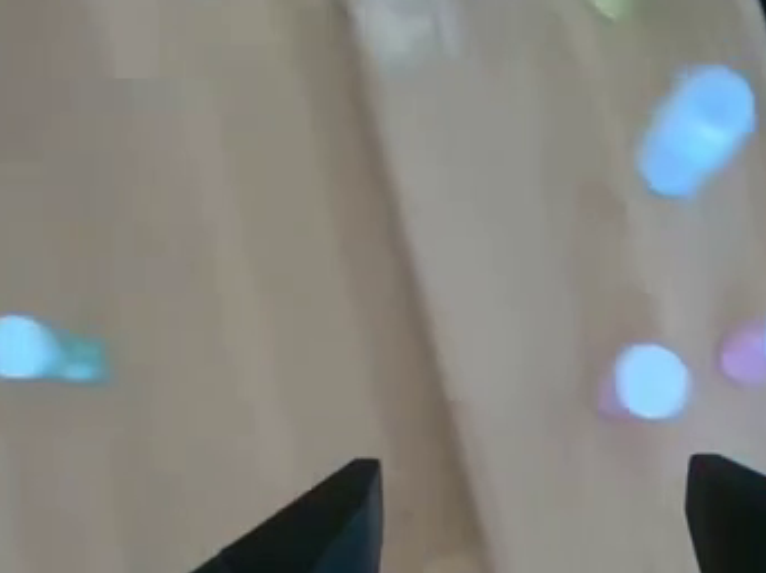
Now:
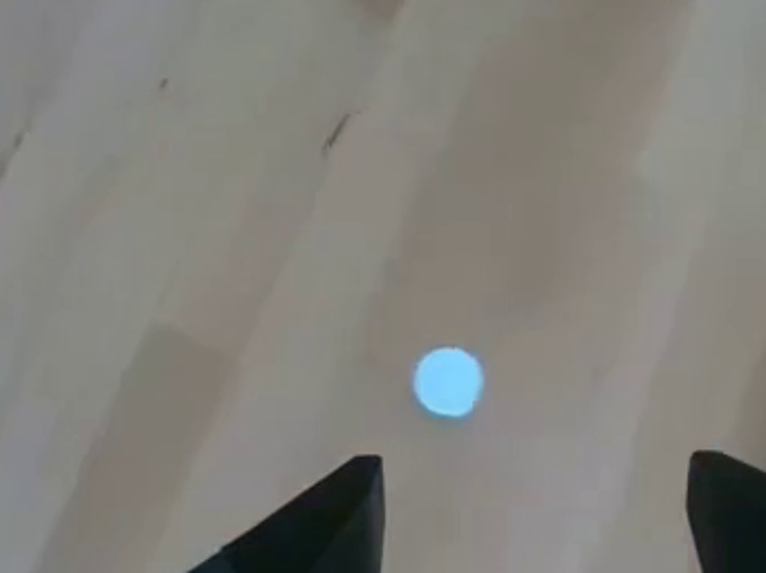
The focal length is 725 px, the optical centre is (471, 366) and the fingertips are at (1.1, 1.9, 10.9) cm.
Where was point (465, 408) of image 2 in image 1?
[81, 377]
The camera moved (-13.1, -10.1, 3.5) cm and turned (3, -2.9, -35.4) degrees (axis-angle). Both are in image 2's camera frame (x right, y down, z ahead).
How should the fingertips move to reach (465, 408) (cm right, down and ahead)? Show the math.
Match in image 1: (81, 377)
Lens distortion: small
Corrected for the turn = (81, 377) rotated by (-3, 2.9, 35.4) degrees = (179, 201)
Shift in x = 179 - 465 = -286 px
Pixels from centre = 179 - 471 = -292 px
Depth = (focal length * move right - pixels from centre * move ahead) / shift = (725 * (-13.1) - (-292) * 3.5) / (-286) = (-9497.5 - (-1022)) / (-286) = -8475.5 / (-286) = 29.6 cm
Right of the camera = (x - centre x) * depth / focal length = (465 - 471) * 29.6 / 725 = -0.2 cm
Down from the camera = (y - centre y) * depth / focal length = (408 - 366) * 29.6 / 725 = 1.7 cm
Offset = (right, down, depth) - fingertips = (-0.2, 1.7, 29.6) - (1.1, 1.9, 10.9) = (-1.3, -0.2, 18.7) cm
Between the fingers? no
